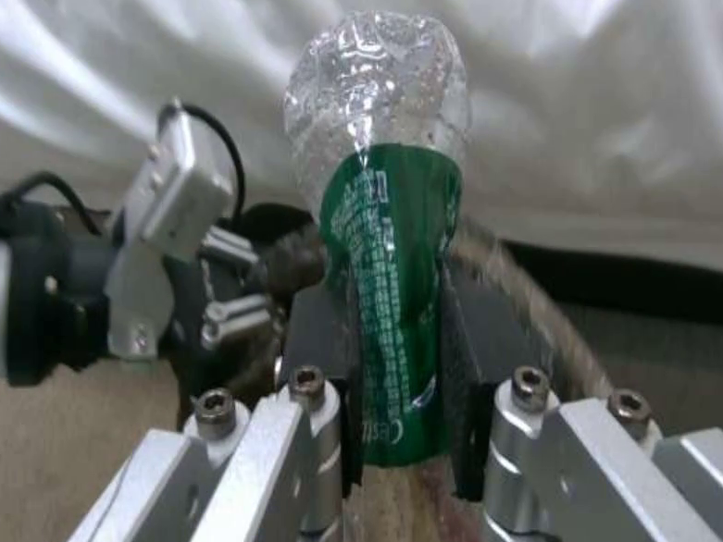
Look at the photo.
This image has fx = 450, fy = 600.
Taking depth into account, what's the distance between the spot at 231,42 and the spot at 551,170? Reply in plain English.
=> Straight-line distance, the spot at 231,42 to the spot at 551,170: 23.2 centimetres.
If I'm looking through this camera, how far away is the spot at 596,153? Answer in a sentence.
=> The depth at the spot at 596,153 is 26.1 centimetres.
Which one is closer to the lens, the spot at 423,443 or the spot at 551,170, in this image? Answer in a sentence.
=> Weighing the spot at 423,443 against the spot at 551,170 for camera distance, the nearer is the spot at 423,443.
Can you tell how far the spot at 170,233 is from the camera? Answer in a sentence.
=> The distance between the camera and the spot at 170,233 comes out to 25.8 centimetres.
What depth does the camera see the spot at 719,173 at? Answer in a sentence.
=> From the viewpoint of this photo, the spot at 719,173 is 24.8 centimetres away.
